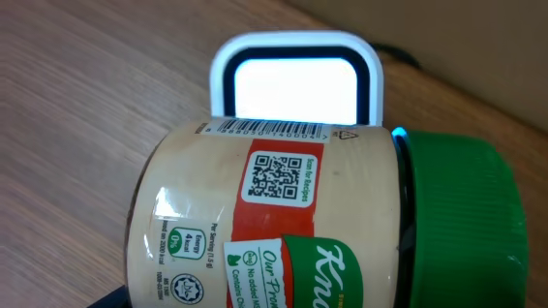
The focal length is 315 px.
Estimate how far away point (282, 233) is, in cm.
6.2
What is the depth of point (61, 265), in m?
0.23
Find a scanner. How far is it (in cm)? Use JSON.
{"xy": [294, 85], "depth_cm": 15.8}
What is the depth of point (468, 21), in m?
0.24
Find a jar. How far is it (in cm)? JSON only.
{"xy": [290, 239], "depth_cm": 6.2}
